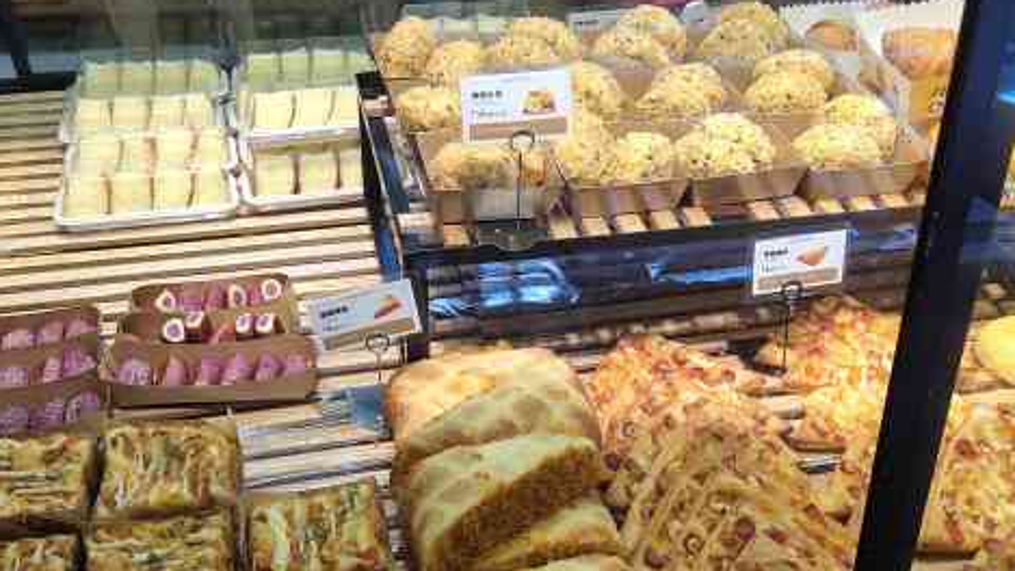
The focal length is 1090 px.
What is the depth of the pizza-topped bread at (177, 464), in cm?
82.5
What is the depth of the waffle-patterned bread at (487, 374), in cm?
95.6
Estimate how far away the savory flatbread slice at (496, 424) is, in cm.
91.7
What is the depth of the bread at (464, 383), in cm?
95.6
